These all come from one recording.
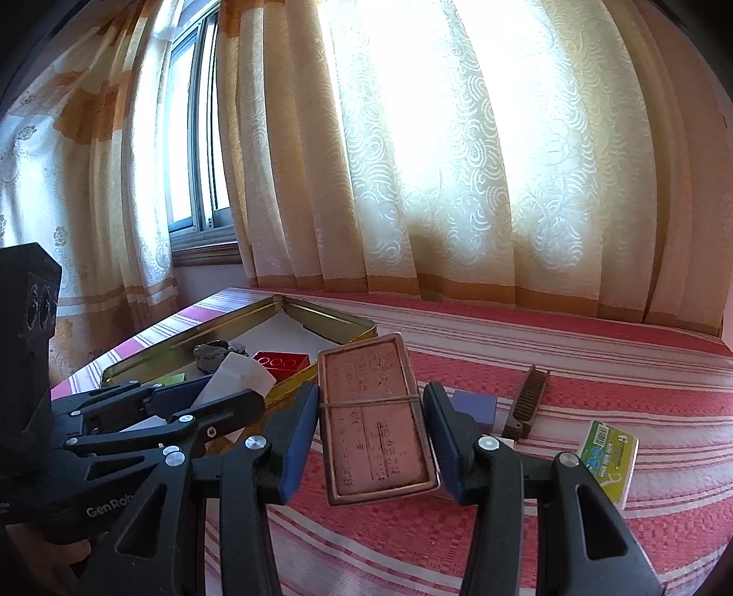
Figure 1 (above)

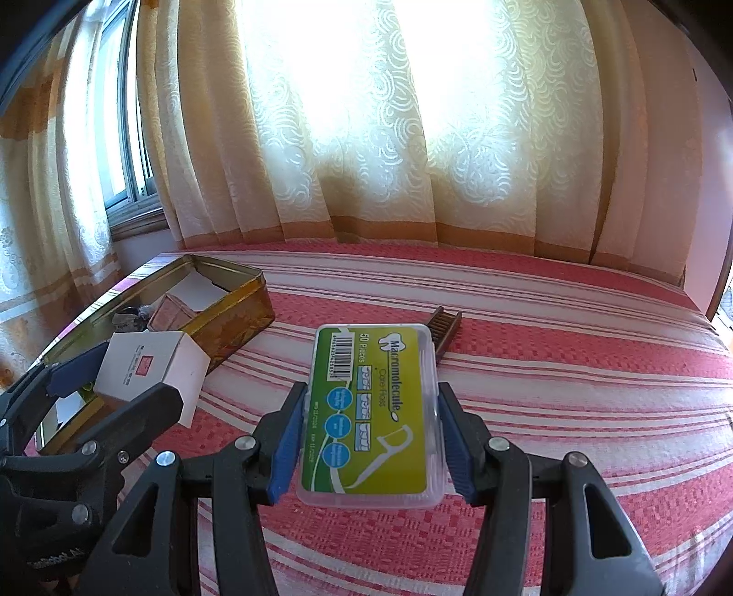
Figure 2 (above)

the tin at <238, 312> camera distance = 9.3 in
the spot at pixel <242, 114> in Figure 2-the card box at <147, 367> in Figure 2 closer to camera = The card box at <147, 367> in Figure 2
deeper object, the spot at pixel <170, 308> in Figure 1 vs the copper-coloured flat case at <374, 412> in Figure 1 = The spot at pixel <170, 308> in Figure 1
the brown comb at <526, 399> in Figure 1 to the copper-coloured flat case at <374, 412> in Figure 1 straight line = 6.9 in
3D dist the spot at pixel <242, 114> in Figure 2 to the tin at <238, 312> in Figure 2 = 13.2 in
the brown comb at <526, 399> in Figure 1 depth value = 8.4 in
